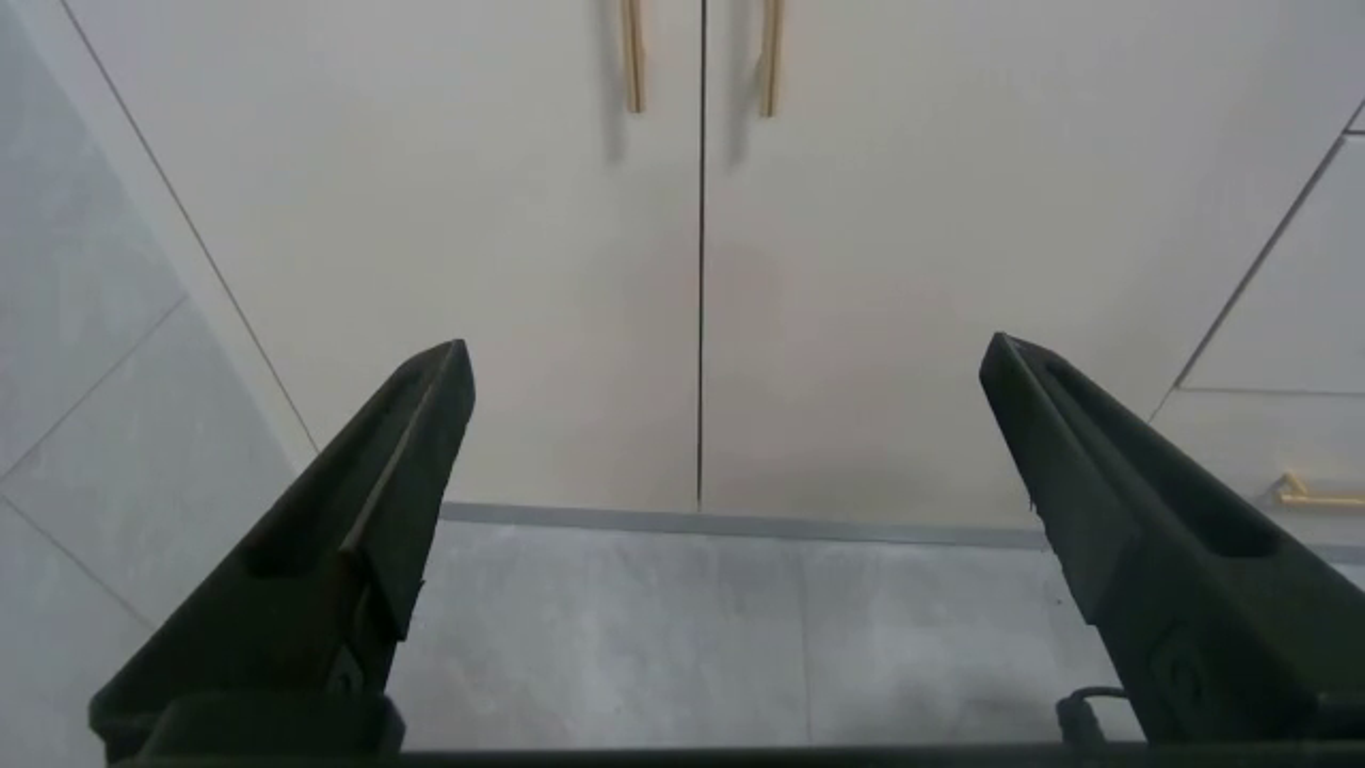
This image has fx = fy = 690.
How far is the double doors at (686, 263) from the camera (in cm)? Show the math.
Physical size ≈ 78.7 cm
Endpoints: (216, 263), (1250, 263)
Size in the image = 1250 − 216 = 1034 px
Distance from the camera = focal length × physical size / size in the image = 690 × 78.7 / 1034 = 52.5 cm
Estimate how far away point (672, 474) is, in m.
0.684
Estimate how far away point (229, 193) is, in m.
0.496
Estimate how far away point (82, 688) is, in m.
0.491
